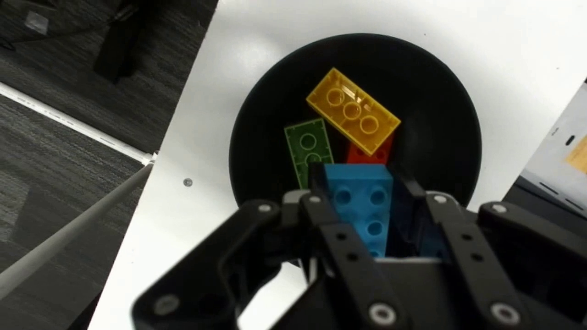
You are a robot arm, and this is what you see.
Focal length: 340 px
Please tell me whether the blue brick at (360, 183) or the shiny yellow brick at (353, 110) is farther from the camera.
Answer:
The shiny yellow brick lies farther out.
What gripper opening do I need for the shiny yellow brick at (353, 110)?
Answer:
I'd estimate 0.032m.
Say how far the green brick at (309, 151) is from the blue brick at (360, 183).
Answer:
Close to 0.109m.
